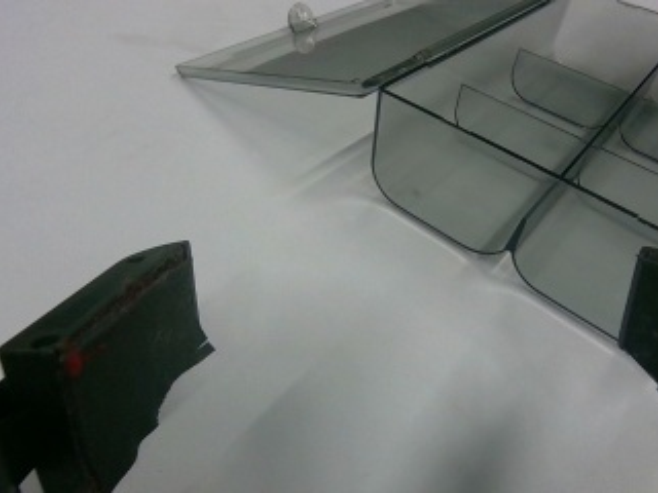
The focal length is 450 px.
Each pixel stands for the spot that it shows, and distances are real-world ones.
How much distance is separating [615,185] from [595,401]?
11.0cm

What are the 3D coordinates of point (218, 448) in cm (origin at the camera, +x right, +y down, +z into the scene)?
(-2.7, 5.0, 11.4)

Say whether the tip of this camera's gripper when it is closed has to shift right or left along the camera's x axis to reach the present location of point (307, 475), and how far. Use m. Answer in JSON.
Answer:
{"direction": "left", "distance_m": 0.025}

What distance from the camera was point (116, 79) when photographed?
23.0 centimetres

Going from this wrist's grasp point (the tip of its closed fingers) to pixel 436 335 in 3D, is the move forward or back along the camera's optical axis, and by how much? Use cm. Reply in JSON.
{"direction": "forward", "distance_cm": 2.4}

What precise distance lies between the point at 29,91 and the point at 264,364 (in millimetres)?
183

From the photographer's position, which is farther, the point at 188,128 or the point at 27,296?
the point at 188,128

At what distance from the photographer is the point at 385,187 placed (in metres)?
0.17

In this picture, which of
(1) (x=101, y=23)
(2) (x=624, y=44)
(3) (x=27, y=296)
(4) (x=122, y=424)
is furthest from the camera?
(1) (x=101, y=23)

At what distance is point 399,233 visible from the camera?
165mm

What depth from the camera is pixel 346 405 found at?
0.398ft

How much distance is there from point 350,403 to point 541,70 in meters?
0.23

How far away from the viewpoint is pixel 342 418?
0.390ft

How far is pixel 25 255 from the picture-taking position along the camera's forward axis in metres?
0.15

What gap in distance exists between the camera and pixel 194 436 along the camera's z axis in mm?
116

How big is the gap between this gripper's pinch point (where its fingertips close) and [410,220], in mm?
61

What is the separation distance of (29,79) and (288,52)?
5.07 inches

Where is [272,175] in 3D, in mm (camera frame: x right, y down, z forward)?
(-22, -29, 185)

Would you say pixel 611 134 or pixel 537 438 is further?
pixel 611 134

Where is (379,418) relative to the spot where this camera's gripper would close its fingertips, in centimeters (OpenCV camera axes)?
(-0.6, 3.9, 0.7)

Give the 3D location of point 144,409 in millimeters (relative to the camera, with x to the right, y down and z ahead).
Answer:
(-29, 26, 74)

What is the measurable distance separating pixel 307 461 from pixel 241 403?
23mm

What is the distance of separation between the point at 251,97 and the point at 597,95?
191 mm

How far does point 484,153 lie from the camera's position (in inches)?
5.11

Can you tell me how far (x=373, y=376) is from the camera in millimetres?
127

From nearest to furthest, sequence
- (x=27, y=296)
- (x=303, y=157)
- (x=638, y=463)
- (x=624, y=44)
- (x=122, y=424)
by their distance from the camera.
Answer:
(x=122, y=424)
(x=638, y=463)
(x=27, y=296)
(x=303, y=157)
(x=624, y=44)

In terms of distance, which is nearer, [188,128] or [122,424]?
[122,424]
